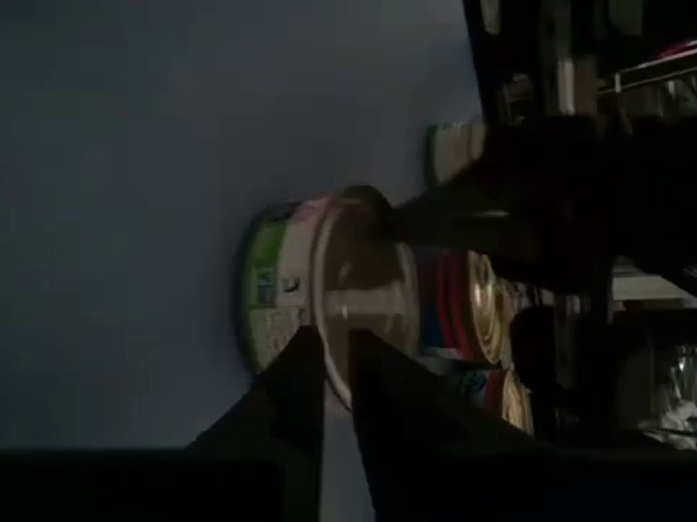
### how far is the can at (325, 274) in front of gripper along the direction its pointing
6 cm

